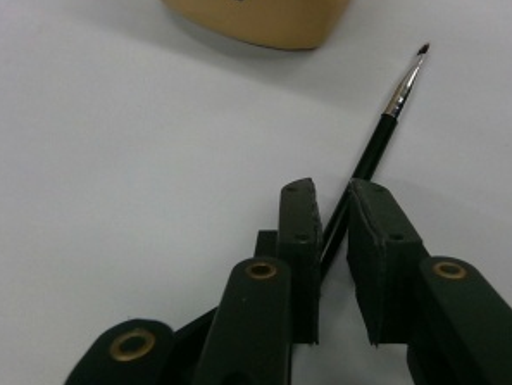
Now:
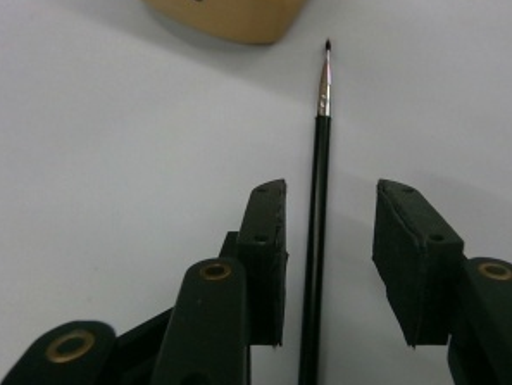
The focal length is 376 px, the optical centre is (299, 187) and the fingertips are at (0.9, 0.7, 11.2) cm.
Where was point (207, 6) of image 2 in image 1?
[249, 5]
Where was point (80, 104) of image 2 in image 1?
[99, 123]
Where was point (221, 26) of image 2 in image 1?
[263, 30]
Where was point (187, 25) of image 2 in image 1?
[220, 31]
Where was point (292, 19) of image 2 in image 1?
[334, 22]
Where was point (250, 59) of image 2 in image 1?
[291, 67]
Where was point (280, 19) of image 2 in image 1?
[327, 20]
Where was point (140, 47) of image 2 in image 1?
[166, 58]
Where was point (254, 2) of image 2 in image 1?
[303, 0]
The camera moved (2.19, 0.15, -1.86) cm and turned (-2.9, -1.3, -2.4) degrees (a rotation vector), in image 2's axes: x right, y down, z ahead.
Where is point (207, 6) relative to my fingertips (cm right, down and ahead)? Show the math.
In image 1: (249, 5)
Lens distortion: small
Without the rotation = (249, 5) rotated by (2.9, 1.3, 2.4) degrees = (265, -20)
Shift in x = 265 - 207 = 58 px
Pixels from centre = 265 - 299 = -34 px
Depth = (focal length * move right - pixels from centre * move ahead) / shift = (376 * 2.19 - (-34) * (-1.86)) / 58 = (823.44 - 63.24) / 58 = 760.2 / 58 = 13.1 cm
Right of the camera = (x - centre x) * depth / focal length = (207 - 299) * 13.1 / 376 = -3.2 cm
Down from the camera = (y - centre y) * depth / focal length = (6 - 187) * 13.1 / 376 = -6.3 cm
Offset = (right, down, depth) - fingertips = (-3.2, -6.3, 13.1) - (0.9, 0.7, 11.2) = (-4.1, -7.0, 1.9) cm
Would the fingertips close on that exact spot? no
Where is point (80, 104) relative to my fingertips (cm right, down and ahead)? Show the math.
In image 1: (99, 123)
Lens distortion: small
Without the rotation = (99, 123) rotated by (2.9, 1.3, 2.4) degrees = (111, 96)
Shift in x = 111 - 80 = 31 px
Pixels from centre = 111 - 299 = -188 px
Depth = (focal length * move right - pixels from centre * move ahead) / shift = (376 * 2.19 - (-188) * (-1.86)) / 31 = (823.44 - 349.68) / 31 = 473.76 / 31 = 15.3 cm
Right of the camera = (x - centre x) * depth / focal length = (80 - 299) * 15.3 / 376 = -8.9 cm
Down from the camera = (y - centre y) * depth / focal length = (104 - 187) * 15.3 / 376 = -3.4 cm
Offset = (right, down, depth) - fingertips = (-8.9, -3.4, 15.3) - (0.9, 0.7, 11.2) = (-9.8, -4.1, 4.1) cm
Would the fingertips close on that exact spot? no
